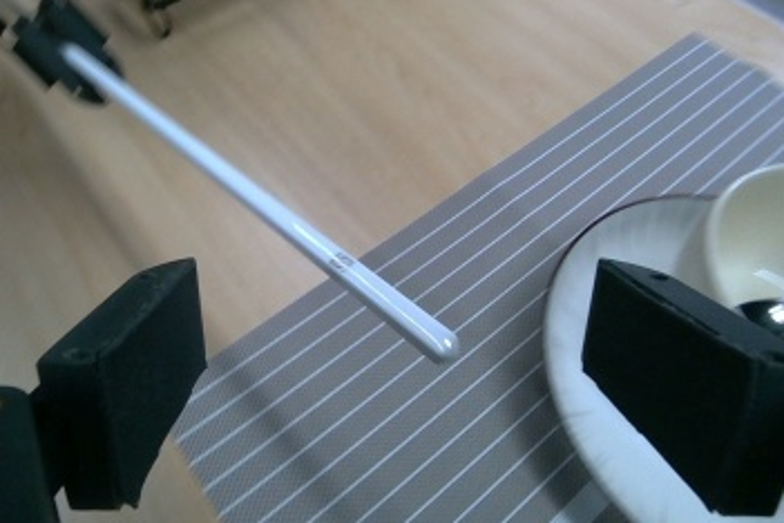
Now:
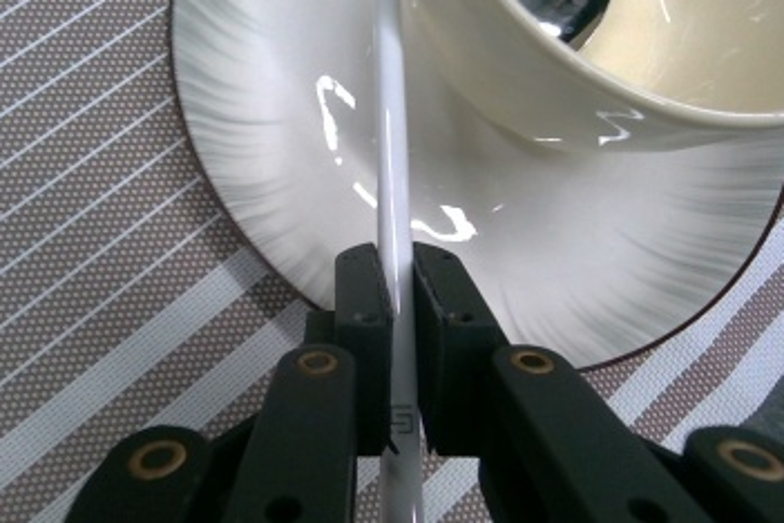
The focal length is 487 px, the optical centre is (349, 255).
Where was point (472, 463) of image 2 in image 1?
out of view
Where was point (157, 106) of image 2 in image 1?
[500, 397]
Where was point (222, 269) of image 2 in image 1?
[559, 516]
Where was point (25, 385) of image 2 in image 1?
out of view
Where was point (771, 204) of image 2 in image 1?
out of view
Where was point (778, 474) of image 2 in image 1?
on the gripper
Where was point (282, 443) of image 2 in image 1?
on the gripper
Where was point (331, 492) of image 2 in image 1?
on the gripper
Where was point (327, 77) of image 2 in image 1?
hidden
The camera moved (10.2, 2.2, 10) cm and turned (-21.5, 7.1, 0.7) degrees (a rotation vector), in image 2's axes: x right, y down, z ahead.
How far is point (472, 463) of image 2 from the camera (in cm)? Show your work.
Match in image 1: out of view, so can't triangulate
Estimated depth ~ 15.1 cm
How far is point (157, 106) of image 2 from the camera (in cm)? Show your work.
Match in image 1: (500, 397)
Lens distortion: small
With the camera's turn undone = (500, 397) rotated by (21.5, -7.1, -0.7) degrees = (432, 207)
Parallax in x = 432 - 157 = 275 px
Pixels from centre = 432 - 349 = 83 px
Depth = (focal length * move right - pixels from centre * move ahead) / parallax = (487 * 10.2 - 83 * 10) / 275 = (4967.4 - 830) / 275 = 4137.4 / 275 = 15.0 cm
